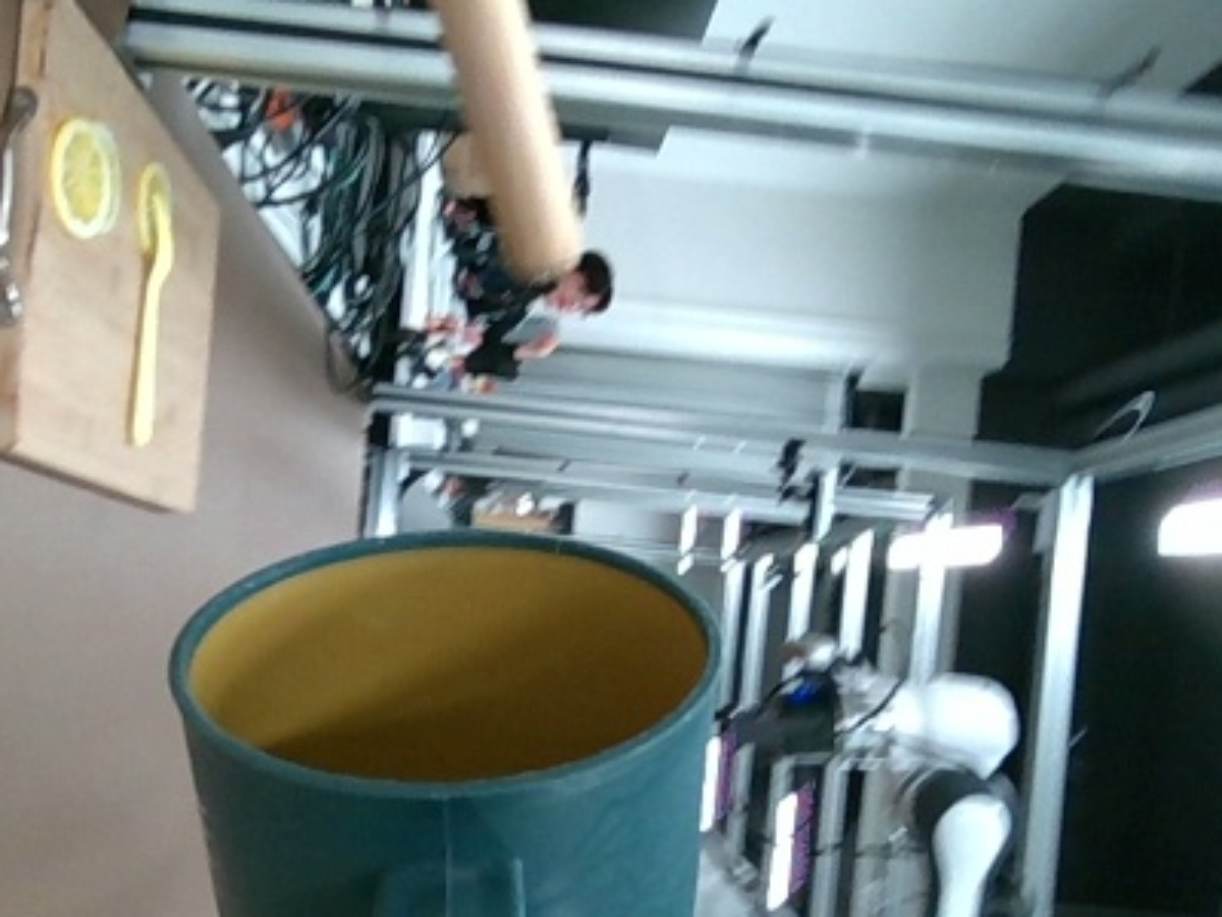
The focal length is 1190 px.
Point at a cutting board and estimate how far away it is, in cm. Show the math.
Position in the image: (68, 362)
Edges: (88, 483), (125, 73)
Size in pixels = sqrt((125 - 88)^2 + (483 - 73)^2) = 412 px
Physical size ≈ 24.7 cm
Depth = focal length * physical size / size in pixels = 1190 * 24.7 / 412 = 71.3 cm
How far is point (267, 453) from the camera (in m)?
1.23
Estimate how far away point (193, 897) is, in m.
1.11
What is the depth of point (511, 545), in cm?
20.4
